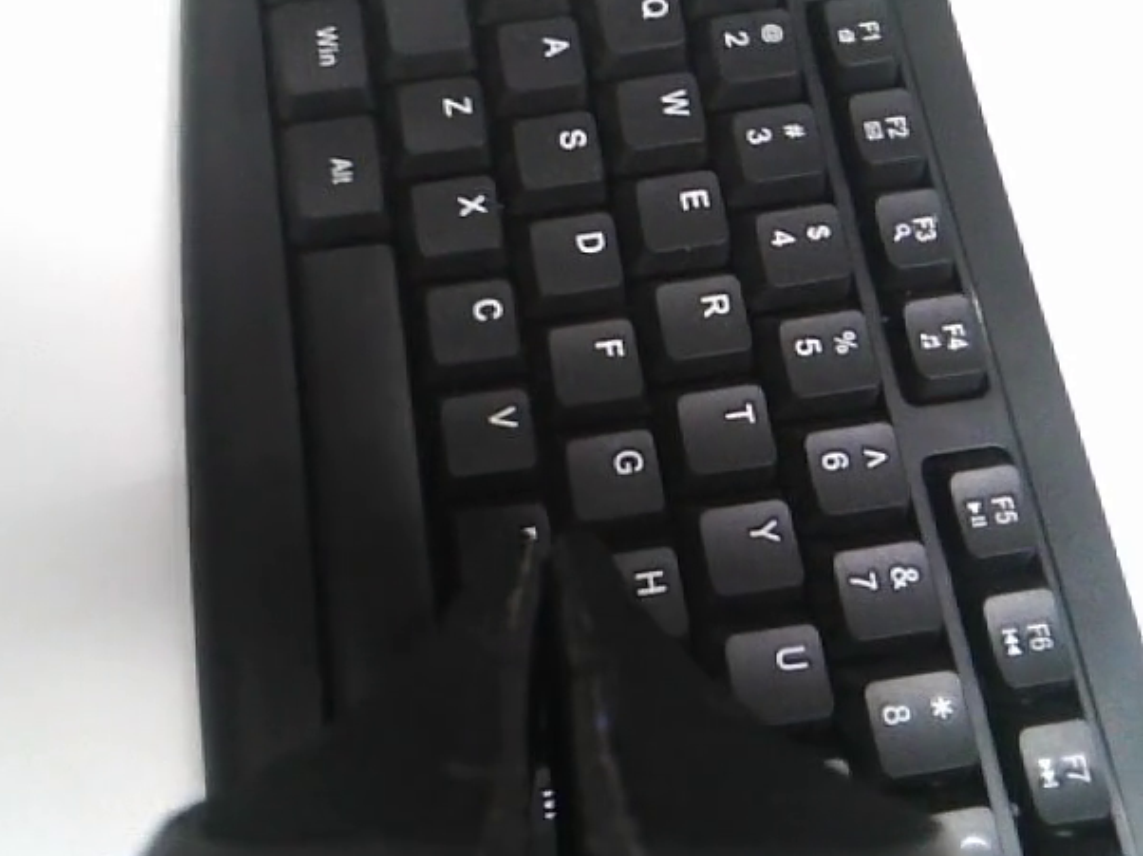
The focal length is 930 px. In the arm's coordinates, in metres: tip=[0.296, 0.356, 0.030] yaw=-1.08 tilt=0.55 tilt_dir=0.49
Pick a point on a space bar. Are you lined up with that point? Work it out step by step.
Space bar: pixel (361, 407)
Going straight down, the gripper lands at: (540, 636)
Offset right in the image ≈ -0.029 m
Offset up in the image ≈ 0.035 m
Image right, in the arm's axes = (cos(yaw), sin(yaw)) = (cos(-1.08), sin(-1.08)) = (0.471, -0.882)
Image up, in the arm's axes = (-sin(yaw), cos(yaw)) = (0.882, 0.471)
Move = offset right * image right + offset up * image up = -0.029 * (0.471, -0.882) + 0.035 * (0.882, 0.471) = (0.017, 0.042) m
New position = tip + move = (0.296, 0.356) + (0.017, 0.042) = (0.313, 0.398) m
Length of the move = sqrt(0.017^2 + 0.042^2) = 0.045 m
Lined up (within 0.02 m)? 0.045 >= 0.02, so no
